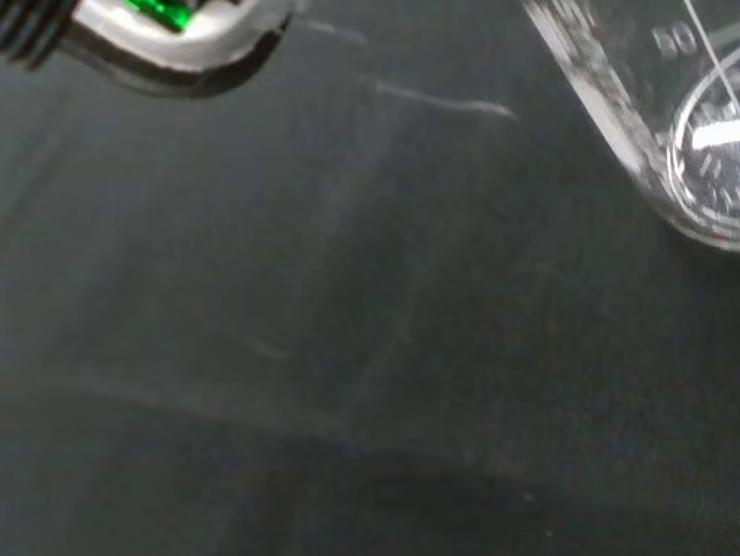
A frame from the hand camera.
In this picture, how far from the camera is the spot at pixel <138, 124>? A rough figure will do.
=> ~356 millimeters.
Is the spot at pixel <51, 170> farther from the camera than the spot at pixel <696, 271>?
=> Yes.
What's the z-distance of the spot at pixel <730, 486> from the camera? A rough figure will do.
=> ~147 millimeters.
